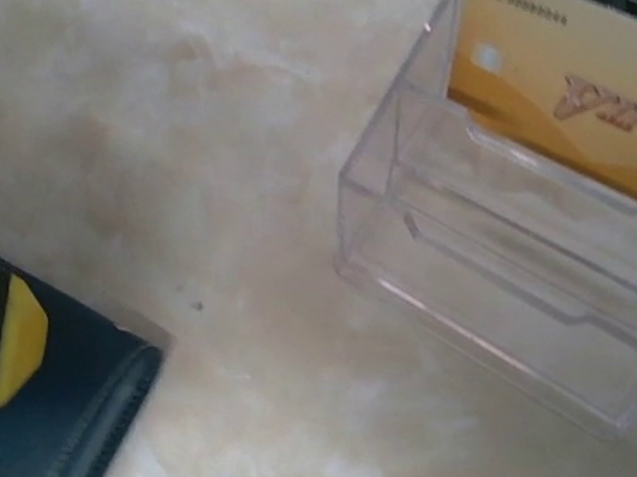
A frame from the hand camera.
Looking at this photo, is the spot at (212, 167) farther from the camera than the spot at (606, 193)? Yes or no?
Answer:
Yes.
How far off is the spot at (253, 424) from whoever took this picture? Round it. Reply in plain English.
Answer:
The camera is separated from the spot at (253, 424) by 0.23 metres.
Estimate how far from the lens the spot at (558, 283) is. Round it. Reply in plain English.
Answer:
The distance between the lens and the spot at (558, 283) is 0.22 metres.
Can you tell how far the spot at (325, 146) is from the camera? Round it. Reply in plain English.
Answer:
The distance from the camera to the spot at (325, 146) is 0.25 metres.
